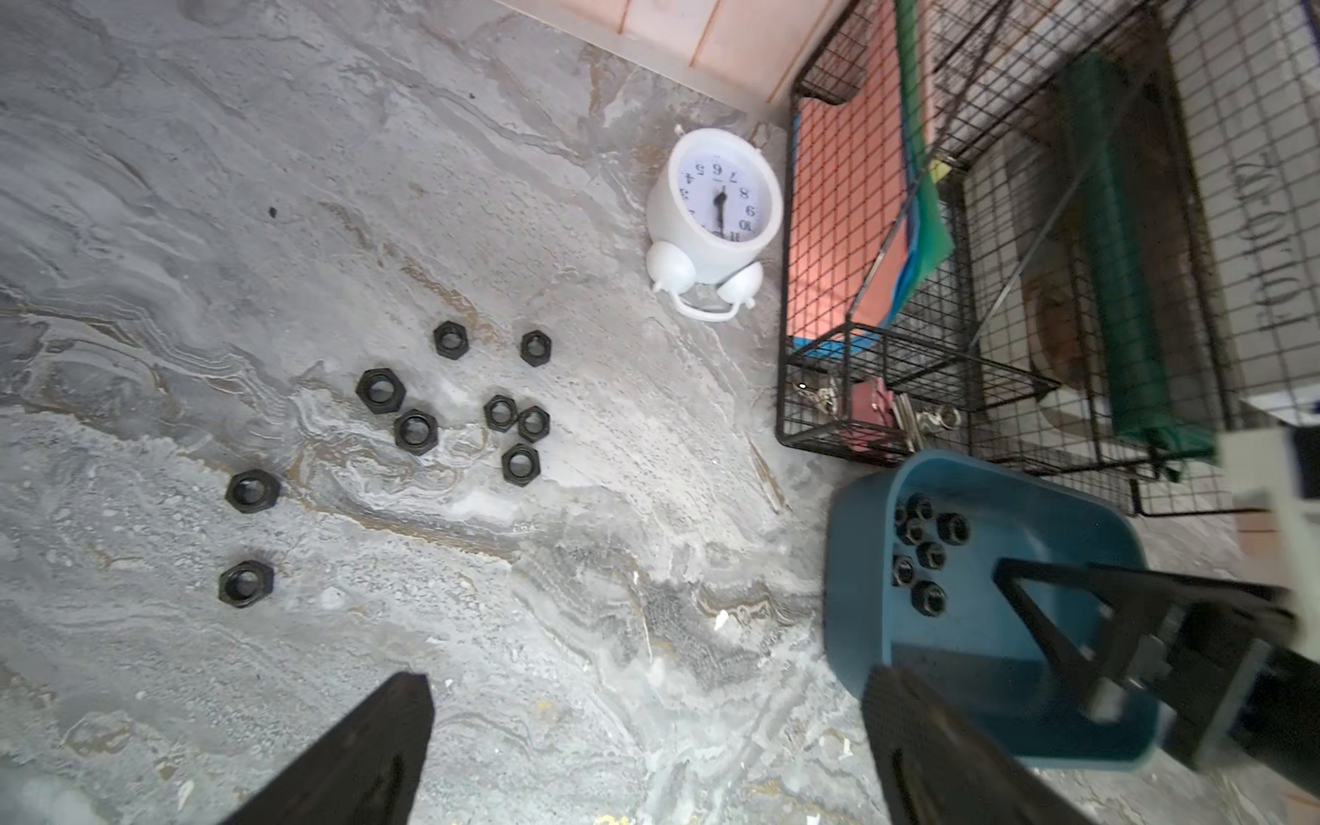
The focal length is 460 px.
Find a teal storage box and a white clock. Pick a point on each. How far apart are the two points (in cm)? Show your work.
Teal storage box: pixel (973, 654), depth ~ 34.2 cm
White clock: pixel (717, 201), depth ~ 31.4 cm
Offset across the image ~ 35.9 cm
Depth offset = 34.2 - 31.4 = 2.8 cm
Distance = sqrt(offset across the image**2 + depth offset**2) = sqrt(35.9**2 + 2.8**2) = 36.0 cm
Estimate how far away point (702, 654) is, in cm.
28.0
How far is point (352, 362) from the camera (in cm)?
25.0
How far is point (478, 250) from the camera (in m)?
0.284
